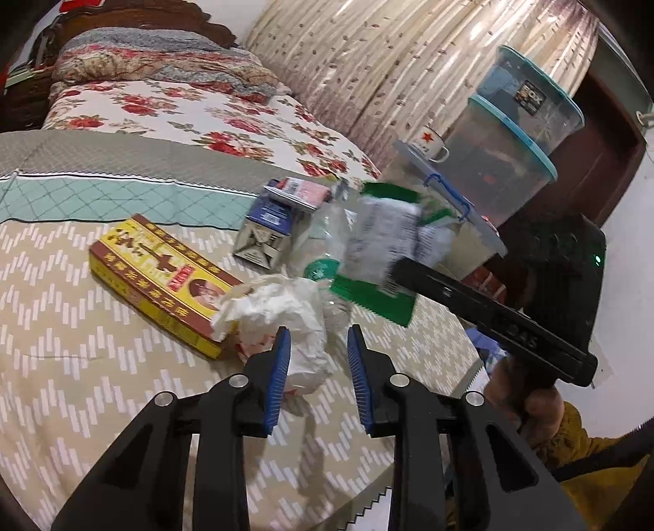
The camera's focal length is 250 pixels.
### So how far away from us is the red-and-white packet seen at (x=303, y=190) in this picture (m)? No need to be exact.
0.27 m.

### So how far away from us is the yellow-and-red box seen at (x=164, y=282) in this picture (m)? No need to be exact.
0.14 m.

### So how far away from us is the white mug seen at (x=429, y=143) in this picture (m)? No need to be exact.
0.61 m.

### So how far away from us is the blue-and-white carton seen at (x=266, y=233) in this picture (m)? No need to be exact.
0.22 m.

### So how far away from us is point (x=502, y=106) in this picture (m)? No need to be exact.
0.50 m.

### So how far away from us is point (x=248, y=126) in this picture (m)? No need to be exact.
0.80 m.

